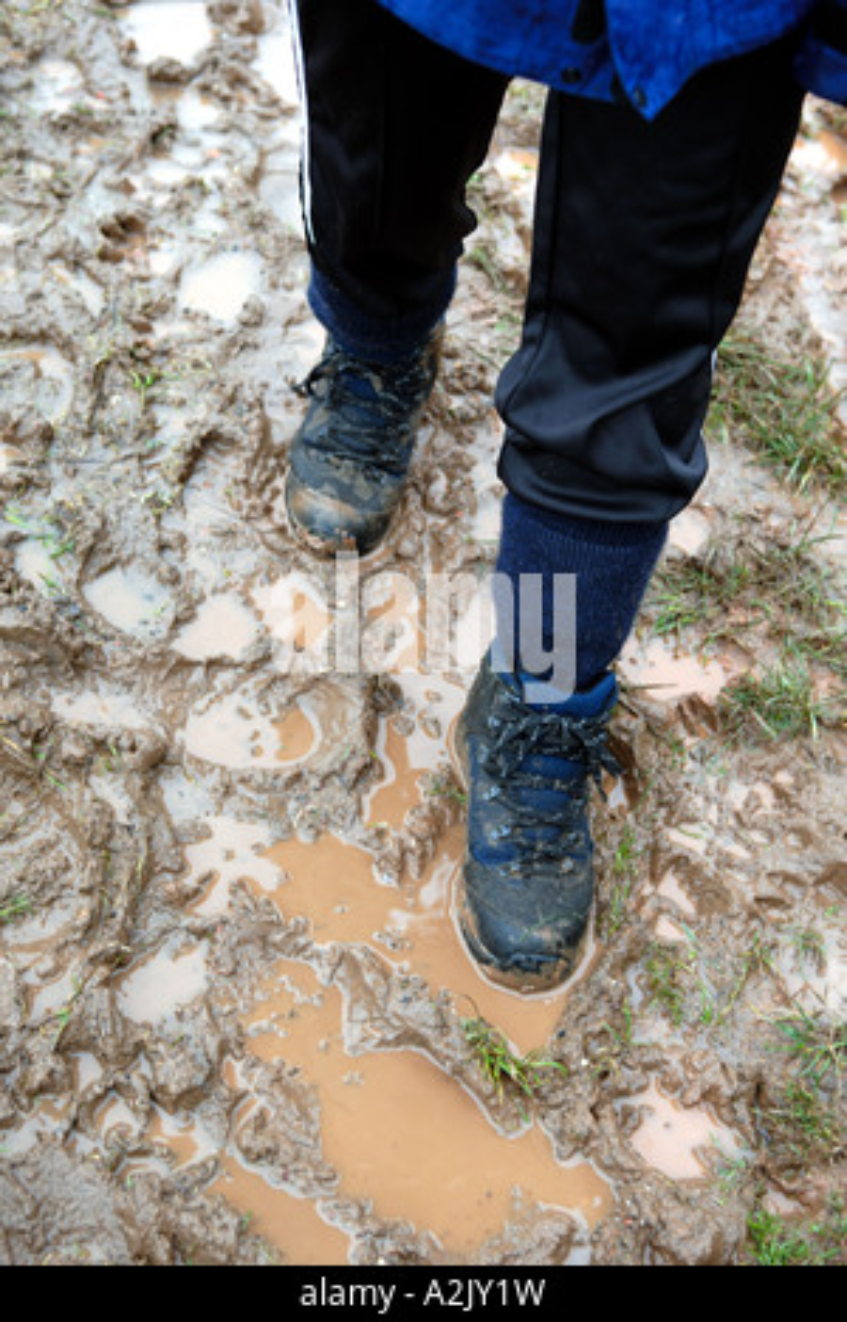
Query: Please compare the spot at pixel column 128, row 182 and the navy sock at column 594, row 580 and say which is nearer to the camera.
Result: The navy sock at column 594, row 580.
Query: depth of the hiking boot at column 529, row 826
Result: 1.47 m.
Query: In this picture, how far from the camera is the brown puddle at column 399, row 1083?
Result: 1.41 m.
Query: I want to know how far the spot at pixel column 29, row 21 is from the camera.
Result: 2.15 m.
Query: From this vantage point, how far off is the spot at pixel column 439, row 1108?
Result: 1.40 m.
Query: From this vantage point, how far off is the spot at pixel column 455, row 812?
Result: 1.56 m.
